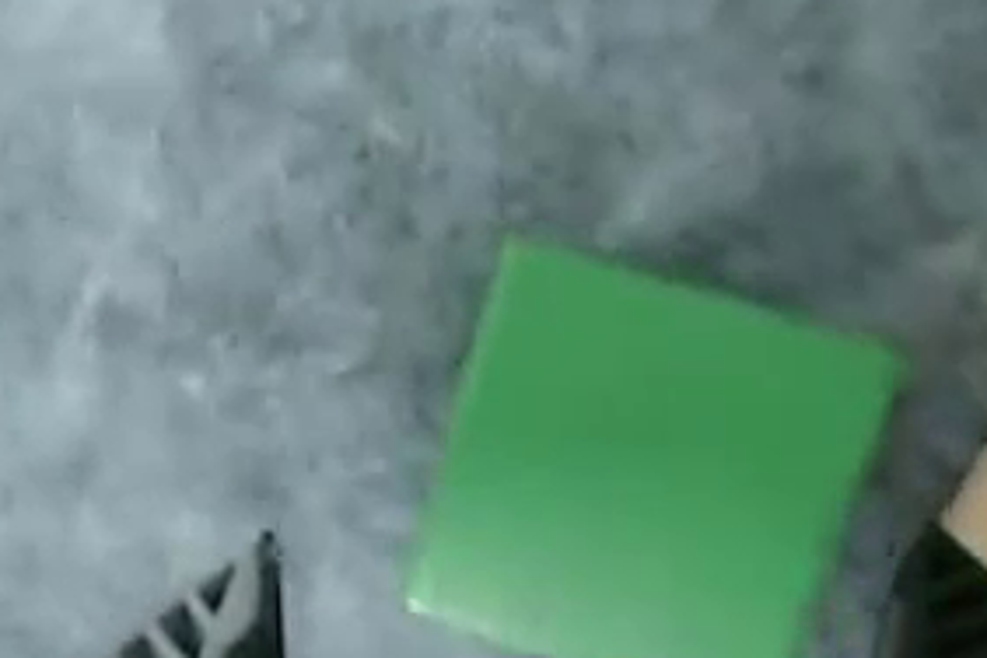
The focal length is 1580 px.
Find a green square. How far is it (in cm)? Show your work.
Location: (652, 477)
Edge pixels: (448, 423), (840, 541)
Apparent span = √((840 − 448)² + (541 − 423)²) = 409 px
Physical span ≈ 3.5 cm
Distance = focal length × physical span ÷ apparent span = 1580 × 3.5 ÷ 409 = 13.5 cm
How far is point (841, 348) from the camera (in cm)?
13.4
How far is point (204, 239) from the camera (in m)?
0.146
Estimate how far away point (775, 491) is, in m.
0.136
